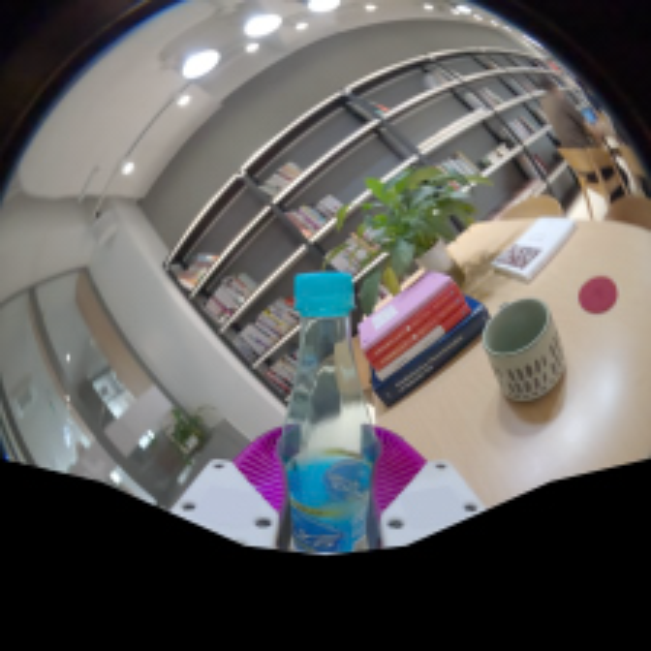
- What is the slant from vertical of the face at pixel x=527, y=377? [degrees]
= 3
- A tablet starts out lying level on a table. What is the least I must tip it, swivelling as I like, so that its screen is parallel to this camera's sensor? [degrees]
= 80
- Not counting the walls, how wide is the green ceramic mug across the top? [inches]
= 3.5
